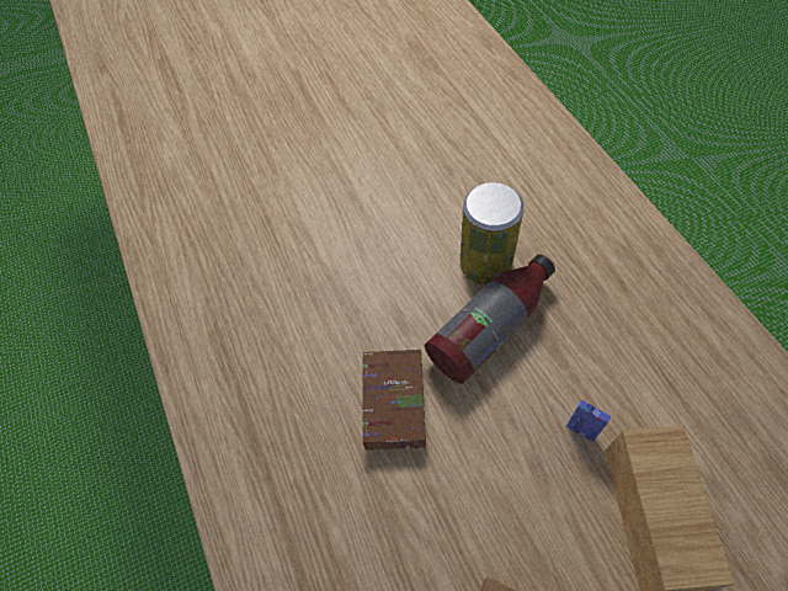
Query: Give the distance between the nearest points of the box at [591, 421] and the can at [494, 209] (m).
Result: 0.185
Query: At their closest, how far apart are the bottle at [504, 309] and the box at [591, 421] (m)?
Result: 0.105
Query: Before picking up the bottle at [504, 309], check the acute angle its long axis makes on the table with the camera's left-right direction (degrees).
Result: 45
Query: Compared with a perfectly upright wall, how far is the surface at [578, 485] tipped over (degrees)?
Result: 90
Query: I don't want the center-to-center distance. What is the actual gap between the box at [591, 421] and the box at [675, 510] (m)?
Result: 0.014
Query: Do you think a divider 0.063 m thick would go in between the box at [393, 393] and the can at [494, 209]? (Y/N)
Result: Y.
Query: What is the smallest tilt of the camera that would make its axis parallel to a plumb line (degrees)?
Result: 30
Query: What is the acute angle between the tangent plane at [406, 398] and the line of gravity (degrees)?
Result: 90
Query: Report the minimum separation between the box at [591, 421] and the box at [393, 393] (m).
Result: 0.151
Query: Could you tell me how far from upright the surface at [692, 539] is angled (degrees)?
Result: 90
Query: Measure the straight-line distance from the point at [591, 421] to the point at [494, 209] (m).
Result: 0.241
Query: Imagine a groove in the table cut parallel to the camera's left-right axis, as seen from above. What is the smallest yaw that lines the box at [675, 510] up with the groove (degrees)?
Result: 86
